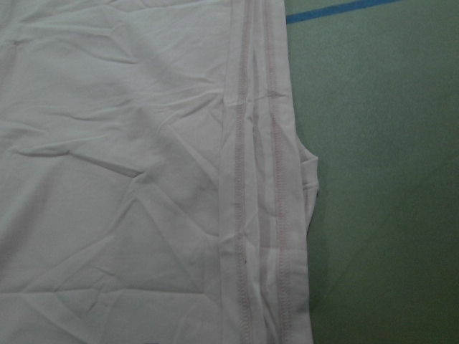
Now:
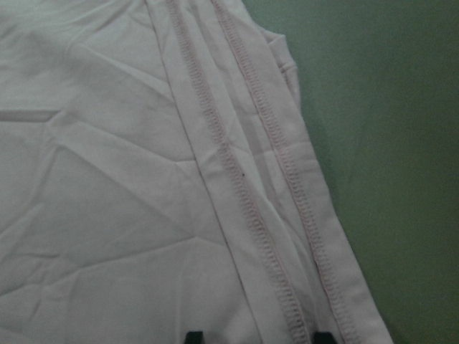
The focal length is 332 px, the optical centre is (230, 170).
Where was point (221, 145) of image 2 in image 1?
[237, 233]
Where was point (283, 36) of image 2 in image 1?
[317, 158]
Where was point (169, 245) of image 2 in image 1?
[183, 294]
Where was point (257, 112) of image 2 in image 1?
[275, 215]
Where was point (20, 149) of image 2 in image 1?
[111, 192]
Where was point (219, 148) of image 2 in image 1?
[235, 235]
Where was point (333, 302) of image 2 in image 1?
out of view
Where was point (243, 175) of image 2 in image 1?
[245, 262]
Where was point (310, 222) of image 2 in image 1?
[284, 313]
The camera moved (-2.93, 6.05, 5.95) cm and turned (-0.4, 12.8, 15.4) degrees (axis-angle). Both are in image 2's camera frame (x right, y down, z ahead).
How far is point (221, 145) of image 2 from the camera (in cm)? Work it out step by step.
Same point in image 1: (237, 233)
Lens distortion: small
Corrected for the turn = (237, 233) rotated by (0.4, -12.8, -15.4) degrees = (179, 237)
Shift in y = 237 - 145 = 92 px
Pixels from centre = 237 - 170 = 67 px
Depth = (focal length × move down - pixels from centre × move ahead) / shift = (332 × 6.05 - 67 × 5.95) / 92 = (2008.6 - 398.65) / 92 = 1609.95 / 92 = 17.5 cm
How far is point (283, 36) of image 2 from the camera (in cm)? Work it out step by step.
Same point in image 1: (317, 158)
Lens distortion: small
Corrected for the turn = (317, 158) rotated by (0.4, -12.8, -15.4) degrees = (235, 144)
Shift in y = 144 - 36 = 108 px
Pixels from centre = 144 - 170 = -26 px
Depth = (focal length × move down - pixels from centre × move ahead) / shift = (332 × 6.05 - (-26) × 5.95) / 108 = (2008.6 - (-154.7)) / 108 = 2163.3 / 108 = 20.0 cm
